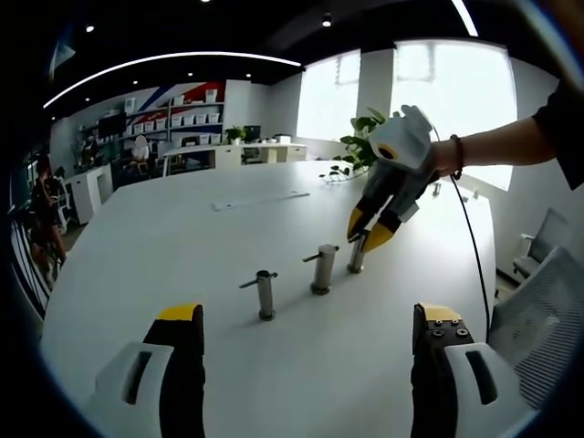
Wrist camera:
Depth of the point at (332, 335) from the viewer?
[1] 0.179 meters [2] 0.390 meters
[1] 0.179 meters
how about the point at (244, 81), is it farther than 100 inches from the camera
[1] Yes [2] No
[1] Yes
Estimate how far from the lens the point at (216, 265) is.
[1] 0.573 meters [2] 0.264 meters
[2] 0.264 meters
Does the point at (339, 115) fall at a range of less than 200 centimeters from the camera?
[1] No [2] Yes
[1] No
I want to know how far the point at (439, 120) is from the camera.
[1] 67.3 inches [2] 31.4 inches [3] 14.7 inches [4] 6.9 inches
[1] 67.3 inches
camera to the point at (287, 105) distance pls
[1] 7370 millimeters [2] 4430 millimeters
[2] 4430 millimeters
